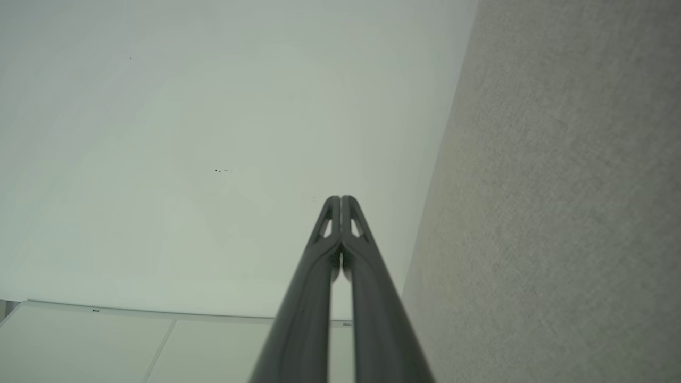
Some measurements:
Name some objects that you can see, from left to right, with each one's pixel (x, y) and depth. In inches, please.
white whiteboard: [172, 156]; 27.0 in
gray fabric partition: [547, 248]; 6.8 in

